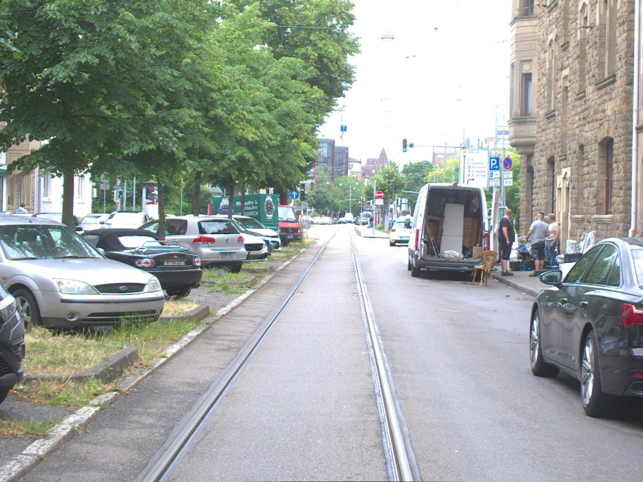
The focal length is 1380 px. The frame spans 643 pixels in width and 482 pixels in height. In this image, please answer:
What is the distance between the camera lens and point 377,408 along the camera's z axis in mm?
11125

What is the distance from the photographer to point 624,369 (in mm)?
10136

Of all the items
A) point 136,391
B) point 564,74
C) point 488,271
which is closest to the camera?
point 136,391

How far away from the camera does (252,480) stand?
802cm

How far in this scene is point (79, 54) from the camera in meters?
19.3

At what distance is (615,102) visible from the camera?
116 feet

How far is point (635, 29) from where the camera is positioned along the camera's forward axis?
32.8 metres

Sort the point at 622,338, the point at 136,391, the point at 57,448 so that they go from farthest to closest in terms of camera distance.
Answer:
the point at 136,391
the point at 622,338
the point at 57,448

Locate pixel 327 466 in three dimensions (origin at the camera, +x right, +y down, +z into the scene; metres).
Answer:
(0.04, 1.39, 8.56)

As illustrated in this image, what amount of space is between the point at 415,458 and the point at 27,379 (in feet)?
8.94

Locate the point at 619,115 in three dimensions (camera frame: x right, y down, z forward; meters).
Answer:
(7.48, -3.13, 34.36)

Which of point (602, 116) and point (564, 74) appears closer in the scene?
point (602, 116)

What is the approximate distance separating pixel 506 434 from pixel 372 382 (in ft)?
9.74

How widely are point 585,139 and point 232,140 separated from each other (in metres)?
10.3

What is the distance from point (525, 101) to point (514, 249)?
11.4 metres

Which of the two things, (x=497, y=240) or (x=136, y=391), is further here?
(x=497, y=240)

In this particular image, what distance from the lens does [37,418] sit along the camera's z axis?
977 centimetres

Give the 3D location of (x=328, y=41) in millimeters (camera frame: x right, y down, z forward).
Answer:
(320, -8961, 62307)

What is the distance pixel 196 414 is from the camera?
10677 mm

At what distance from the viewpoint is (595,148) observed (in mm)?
38952

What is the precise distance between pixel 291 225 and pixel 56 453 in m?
53.4

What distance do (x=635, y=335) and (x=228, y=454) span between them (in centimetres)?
324

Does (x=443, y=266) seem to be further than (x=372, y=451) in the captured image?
Yes
